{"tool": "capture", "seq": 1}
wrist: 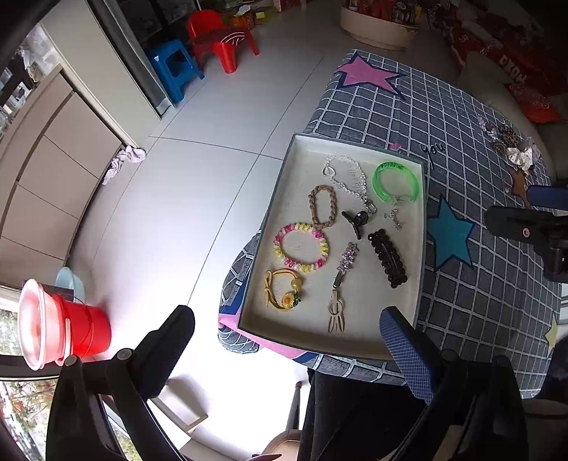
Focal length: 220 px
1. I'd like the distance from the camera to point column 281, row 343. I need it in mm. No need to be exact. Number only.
227
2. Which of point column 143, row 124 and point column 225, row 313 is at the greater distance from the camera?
point column 143, row 124
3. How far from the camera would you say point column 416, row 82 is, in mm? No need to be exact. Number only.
418
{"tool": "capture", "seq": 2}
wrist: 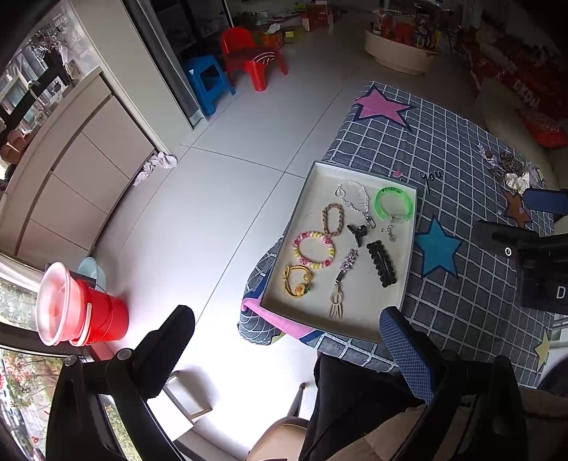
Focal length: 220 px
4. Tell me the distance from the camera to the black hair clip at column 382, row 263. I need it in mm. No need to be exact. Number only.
340
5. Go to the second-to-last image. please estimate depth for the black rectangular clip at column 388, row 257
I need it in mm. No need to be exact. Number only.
269
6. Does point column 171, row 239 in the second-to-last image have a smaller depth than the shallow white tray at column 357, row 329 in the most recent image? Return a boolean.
False
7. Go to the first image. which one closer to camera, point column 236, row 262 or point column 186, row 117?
point column 236, row 262
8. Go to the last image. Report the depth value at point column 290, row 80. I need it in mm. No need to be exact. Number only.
1564
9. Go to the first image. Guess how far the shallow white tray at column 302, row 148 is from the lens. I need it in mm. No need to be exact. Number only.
344
